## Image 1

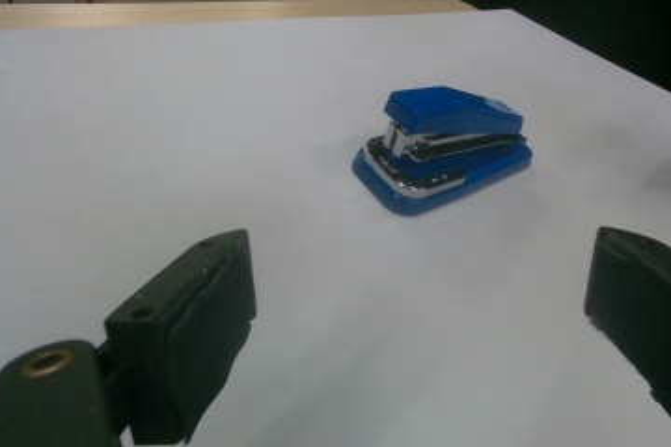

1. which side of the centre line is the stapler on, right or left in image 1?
right
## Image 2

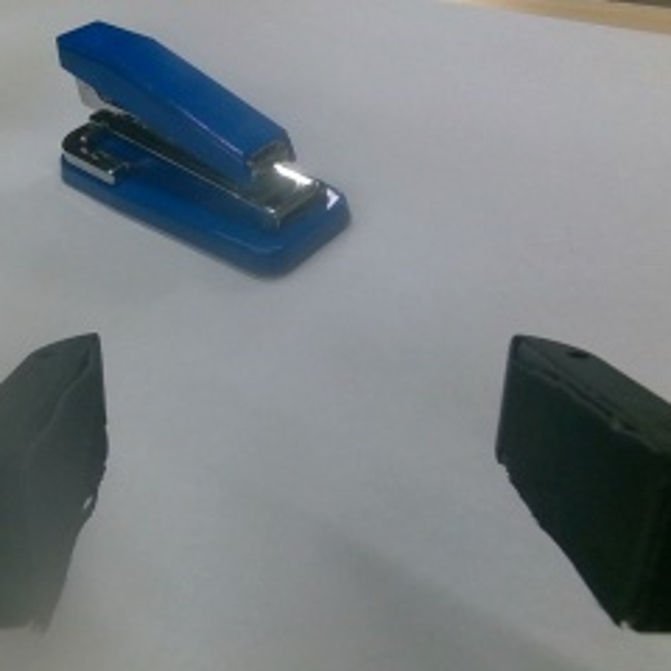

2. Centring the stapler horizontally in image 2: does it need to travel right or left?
right
